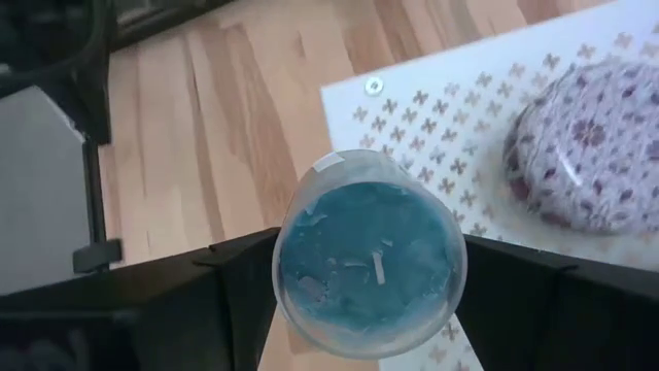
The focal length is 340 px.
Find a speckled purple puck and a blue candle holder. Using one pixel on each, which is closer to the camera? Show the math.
Speckled purple puck: at (591, 144), depth ≈ 11.2 cm
Blue candle holder: at (368, 253), depth ≈ 9.0 cm
Comparison: 9.0 < 11.2
Answer: blue candle holder
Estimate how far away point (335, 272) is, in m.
0.090
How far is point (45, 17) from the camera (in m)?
0.196
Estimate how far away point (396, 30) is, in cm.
35.4
